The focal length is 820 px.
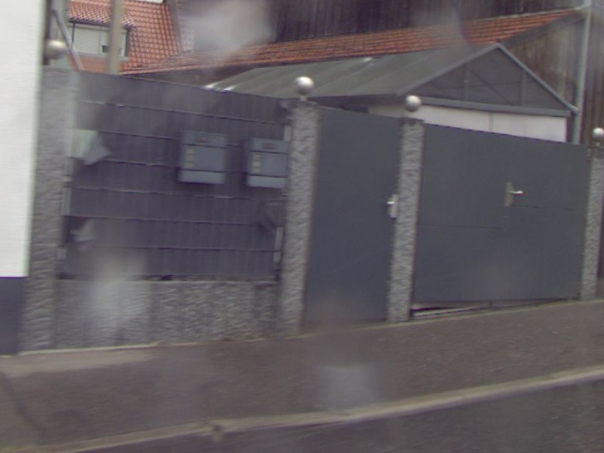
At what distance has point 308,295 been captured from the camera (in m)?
7.06

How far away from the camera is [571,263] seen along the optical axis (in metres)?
9.32

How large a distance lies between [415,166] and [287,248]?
1.66 metres

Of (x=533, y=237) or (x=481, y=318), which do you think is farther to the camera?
(x=533, y=237)

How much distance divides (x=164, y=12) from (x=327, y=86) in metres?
28.5

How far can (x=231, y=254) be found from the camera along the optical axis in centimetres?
656

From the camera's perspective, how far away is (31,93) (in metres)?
5.28

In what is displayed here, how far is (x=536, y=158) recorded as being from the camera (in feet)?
29.4

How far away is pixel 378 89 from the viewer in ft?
25.3

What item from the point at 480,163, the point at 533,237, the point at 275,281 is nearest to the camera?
the point at 275,281

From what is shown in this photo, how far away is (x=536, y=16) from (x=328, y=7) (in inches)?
185

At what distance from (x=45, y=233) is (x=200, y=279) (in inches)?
51.8

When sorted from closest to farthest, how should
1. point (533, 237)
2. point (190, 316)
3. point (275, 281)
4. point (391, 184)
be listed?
point (190, 316) < point (275, 281) < point (391, 184) < point (533, 237)

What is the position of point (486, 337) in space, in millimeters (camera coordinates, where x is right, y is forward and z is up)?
(1581, 7506, -925)

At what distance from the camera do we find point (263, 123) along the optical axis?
6.59m

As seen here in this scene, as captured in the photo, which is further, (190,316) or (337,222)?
(337,222)

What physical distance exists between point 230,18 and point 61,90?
12.2m

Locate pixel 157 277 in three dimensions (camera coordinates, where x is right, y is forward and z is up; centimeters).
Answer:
(-110, 615, -37)

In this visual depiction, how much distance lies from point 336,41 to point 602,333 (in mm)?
7145

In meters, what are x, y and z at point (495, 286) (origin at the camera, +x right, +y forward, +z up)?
(1.92, 8.66, -0.57)

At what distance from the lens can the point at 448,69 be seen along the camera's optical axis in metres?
8.25

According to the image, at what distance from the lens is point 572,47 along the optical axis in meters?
11.9

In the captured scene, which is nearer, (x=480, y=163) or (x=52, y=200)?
(x=52, y=200)
